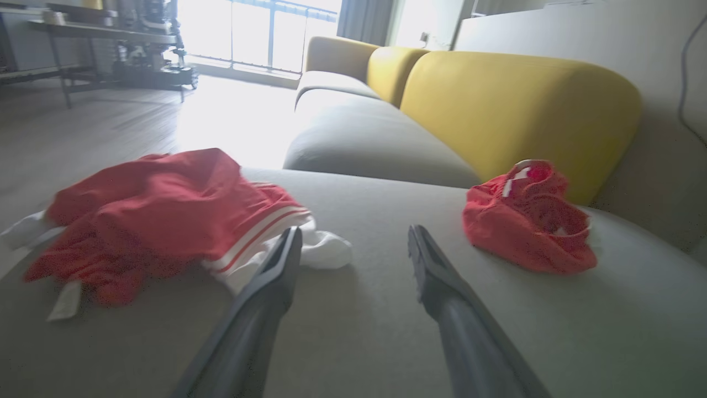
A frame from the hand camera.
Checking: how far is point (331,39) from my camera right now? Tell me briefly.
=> Around 238.4 cm.
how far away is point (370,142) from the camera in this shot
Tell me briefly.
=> Roughly 77.3 cm from the viewpoint.
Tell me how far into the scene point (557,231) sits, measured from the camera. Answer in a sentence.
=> It's about 36.3 cm away.
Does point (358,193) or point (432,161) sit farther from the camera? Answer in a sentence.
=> Point (432,161) is more distant.
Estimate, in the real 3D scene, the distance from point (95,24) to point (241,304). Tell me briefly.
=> About 288.8 cm.
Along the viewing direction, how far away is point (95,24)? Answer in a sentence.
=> The camera is 188.8 cm from point (95,24).
